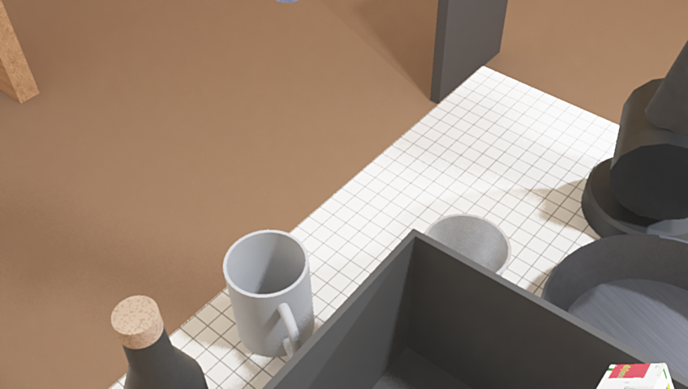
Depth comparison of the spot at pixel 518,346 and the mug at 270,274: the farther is the mug at 270,274.
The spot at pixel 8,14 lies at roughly 269.7 centimetres from the camera.
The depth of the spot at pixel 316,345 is 52.1 centimetres.
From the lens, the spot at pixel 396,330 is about 65.5 centimetres away.
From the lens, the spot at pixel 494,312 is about 57.8 centimetres away.
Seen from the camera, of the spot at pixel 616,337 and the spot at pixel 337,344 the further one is the spot at pixel 616,337.
